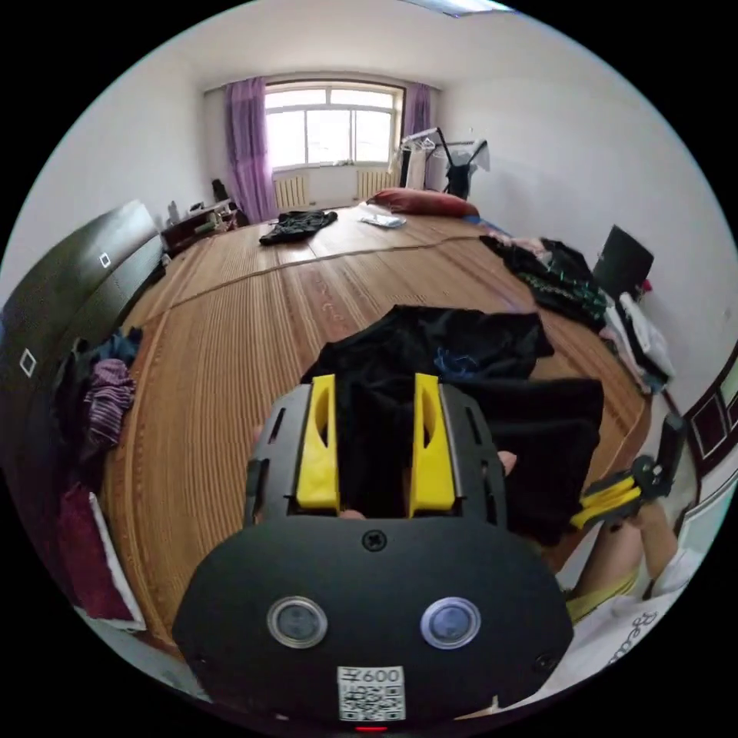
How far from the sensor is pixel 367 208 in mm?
1242

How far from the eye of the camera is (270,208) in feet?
8.725

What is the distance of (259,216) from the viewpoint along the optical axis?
267.3cm

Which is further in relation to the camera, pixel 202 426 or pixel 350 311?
pixel 350 311

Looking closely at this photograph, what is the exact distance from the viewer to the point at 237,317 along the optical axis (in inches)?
20.79

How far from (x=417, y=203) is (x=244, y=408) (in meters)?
1.454

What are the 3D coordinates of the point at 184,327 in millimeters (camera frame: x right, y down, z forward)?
(-579, -151, 512)

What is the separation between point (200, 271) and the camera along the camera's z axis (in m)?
0.746

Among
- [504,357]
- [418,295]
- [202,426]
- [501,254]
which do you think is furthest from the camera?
[501,254]

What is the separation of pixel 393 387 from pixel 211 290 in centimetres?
76.1

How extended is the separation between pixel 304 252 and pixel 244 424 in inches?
28.66

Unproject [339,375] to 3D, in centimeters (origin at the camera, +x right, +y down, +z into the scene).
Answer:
(-6.1, -0.1, 40.3)

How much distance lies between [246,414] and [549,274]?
106.2cm

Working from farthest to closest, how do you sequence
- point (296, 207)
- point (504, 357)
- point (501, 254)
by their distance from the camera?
1. point (296, 207)
2. point (501, 254)
3. point (504, 357)

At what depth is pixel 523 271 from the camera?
673mm

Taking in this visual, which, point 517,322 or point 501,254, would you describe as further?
point 501,254

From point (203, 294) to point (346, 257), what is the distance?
1.805 ft

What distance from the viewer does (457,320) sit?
516 millimetres

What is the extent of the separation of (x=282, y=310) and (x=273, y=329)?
0.077 meters

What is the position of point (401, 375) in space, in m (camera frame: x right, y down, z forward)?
(0.056, -0.001, 0.404)

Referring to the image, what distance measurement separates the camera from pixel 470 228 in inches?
41.37

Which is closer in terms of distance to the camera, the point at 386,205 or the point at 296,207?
the point at 386,205

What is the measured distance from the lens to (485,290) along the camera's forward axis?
24.45 inches
